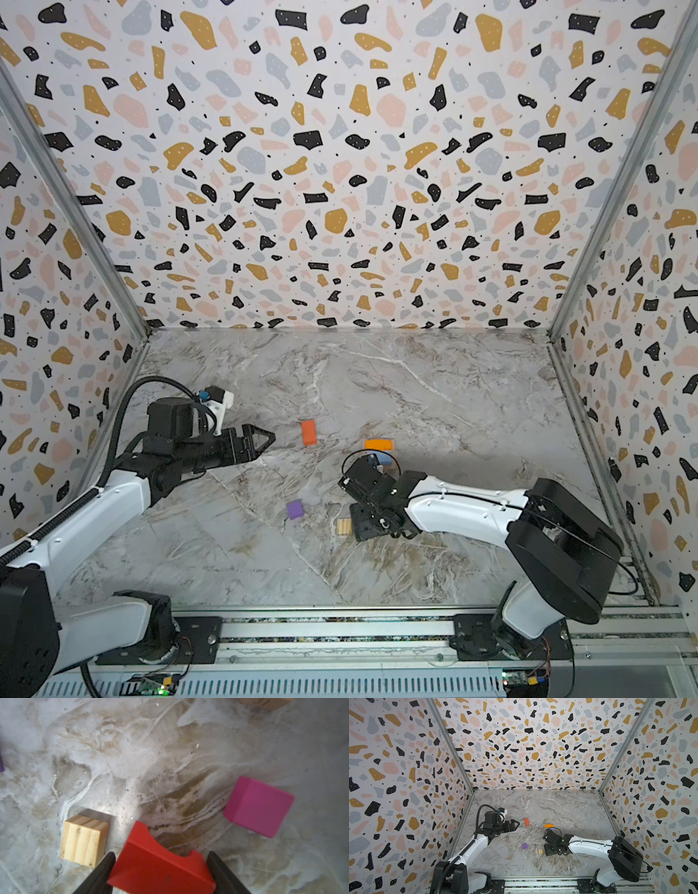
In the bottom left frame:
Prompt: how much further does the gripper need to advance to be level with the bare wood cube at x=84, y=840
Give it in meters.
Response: Approx. 0.009m.

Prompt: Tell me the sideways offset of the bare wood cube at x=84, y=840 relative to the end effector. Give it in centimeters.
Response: 5.7cm to the left, roughly.

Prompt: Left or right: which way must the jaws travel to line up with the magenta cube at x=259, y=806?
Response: That's right.

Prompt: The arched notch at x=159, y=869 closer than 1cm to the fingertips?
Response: No

